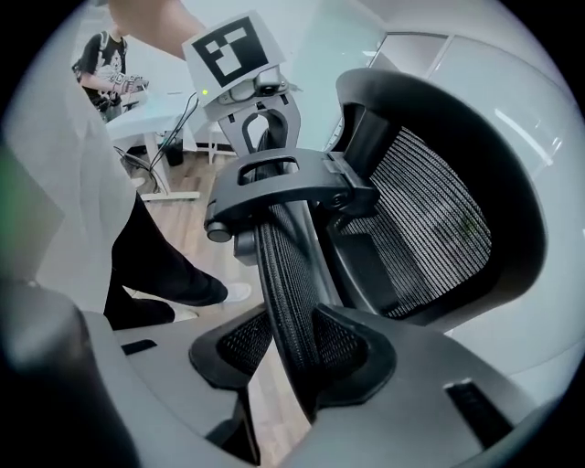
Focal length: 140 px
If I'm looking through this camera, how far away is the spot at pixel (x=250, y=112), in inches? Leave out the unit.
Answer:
5.1
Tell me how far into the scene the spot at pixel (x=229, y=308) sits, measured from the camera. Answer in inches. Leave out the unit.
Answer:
27.6
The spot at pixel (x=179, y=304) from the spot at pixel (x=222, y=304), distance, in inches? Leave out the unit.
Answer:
10.2
